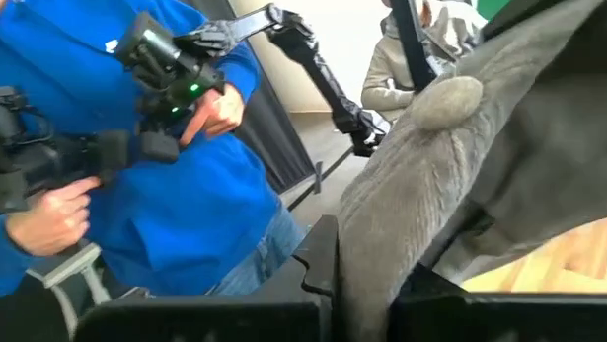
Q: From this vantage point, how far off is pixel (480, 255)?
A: roughly 14.2 cm
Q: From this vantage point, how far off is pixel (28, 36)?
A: roughly 54.5 cm
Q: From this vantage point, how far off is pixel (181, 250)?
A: roughly 65.5 cm
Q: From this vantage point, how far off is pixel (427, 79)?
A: roughly 62.8 cm
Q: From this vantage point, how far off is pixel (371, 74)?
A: roughly 154.2 cm
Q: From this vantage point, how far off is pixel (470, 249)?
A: roughly 14.2 cm
